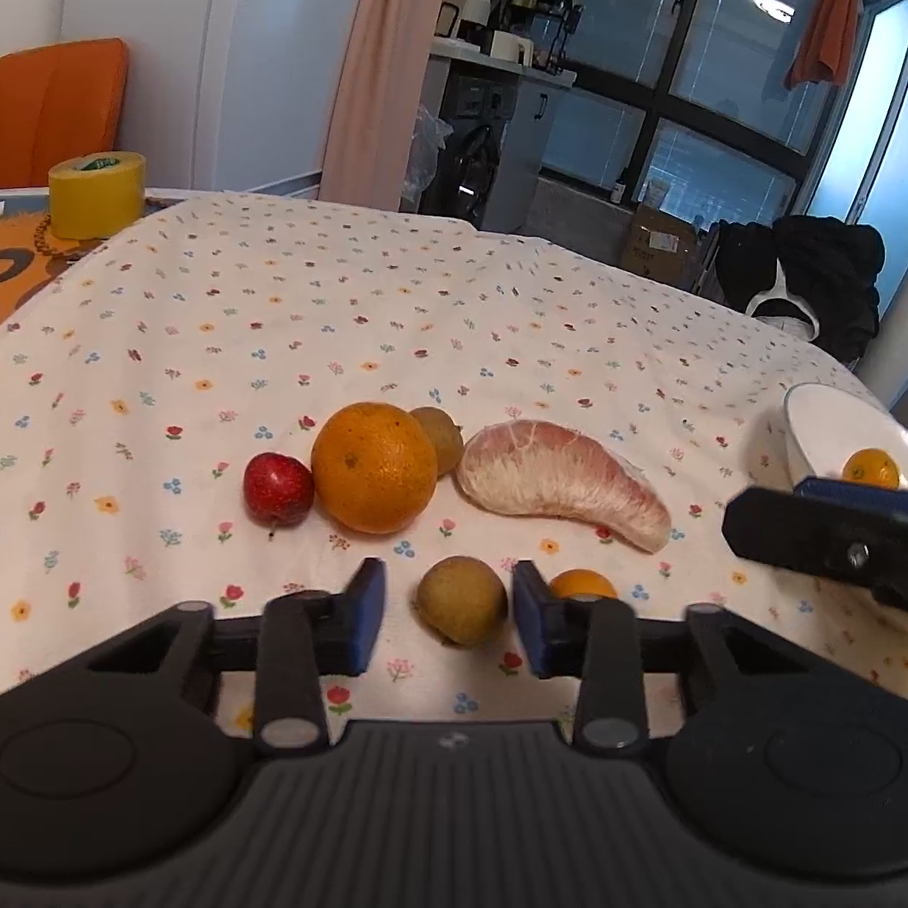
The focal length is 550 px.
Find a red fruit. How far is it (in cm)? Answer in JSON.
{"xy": [279, 484], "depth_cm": 16.6}
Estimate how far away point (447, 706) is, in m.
0.143
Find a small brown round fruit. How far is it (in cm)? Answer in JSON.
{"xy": [462, 603], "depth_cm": 15.2}
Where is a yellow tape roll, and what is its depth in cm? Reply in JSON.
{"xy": [95, 192], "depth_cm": 29.6}
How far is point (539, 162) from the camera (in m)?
2.404
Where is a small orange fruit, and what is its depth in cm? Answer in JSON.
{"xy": [875, 467], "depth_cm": 24.6}
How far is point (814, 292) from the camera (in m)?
0.965
